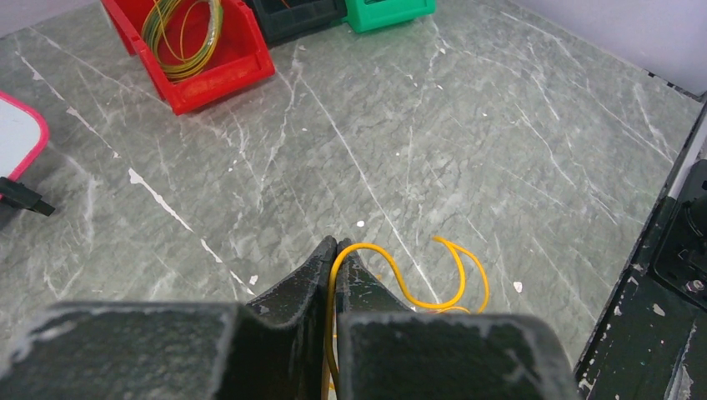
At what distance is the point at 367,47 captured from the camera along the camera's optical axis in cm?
48.9

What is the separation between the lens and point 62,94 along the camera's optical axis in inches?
15.69

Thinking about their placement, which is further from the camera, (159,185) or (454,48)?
(454,48)

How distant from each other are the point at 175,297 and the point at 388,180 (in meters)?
0.229

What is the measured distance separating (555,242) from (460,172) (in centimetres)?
11.9

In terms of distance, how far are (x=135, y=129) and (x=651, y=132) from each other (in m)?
0.626

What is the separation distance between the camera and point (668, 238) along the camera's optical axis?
0.368 metres

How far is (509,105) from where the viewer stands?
459 millimetres

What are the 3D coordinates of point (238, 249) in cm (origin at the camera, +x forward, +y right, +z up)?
(32.9, -10.4, -4.3)

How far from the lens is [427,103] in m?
0.446

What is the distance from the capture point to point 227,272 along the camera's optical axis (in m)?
0.318

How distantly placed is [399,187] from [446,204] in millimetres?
52

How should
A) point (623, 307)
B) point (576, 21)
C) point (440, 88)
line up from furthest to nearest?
point (576, 21)
point (440, 88)
point (623, 307)

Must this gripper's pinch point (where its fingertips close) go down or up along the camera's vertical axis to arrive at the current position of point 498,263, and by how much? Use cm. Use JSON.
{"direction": "down", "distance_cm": 4.2}

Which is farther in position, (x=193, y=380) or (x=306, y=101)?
(x=306, y=101)

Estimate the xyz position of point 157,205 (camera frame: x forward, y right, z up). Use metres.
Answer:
(0.343, -0.186, -0.003)

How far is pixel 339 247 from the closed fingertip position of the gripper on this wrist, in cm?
1.7

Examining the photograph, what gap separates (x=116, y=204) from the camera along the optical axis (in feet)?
1.113

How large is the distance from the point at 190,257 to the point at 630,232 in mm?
446

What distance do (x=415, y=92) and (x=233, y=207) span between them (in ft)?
0.869

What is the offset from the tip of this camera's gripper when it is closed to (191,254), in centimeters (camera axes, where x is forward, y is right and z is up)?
(17.3, -13.9, -3.0)

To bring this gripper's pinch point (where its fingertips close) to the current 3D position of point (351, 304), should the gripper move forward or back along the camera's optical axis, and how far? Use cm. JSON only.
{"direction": "back", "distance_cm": 6.9}

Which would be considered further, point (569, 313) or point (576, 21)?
point (576, 21)

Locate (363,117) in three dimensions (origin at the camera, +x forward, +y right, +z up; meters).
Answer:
(0.424, 0.013, 0.099)

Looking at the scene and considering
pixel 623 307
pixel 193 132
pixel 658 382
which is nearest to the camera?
pixel 658 382

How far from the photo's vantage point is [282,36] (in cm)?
45.3

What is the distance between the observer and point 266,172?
1.225 feet
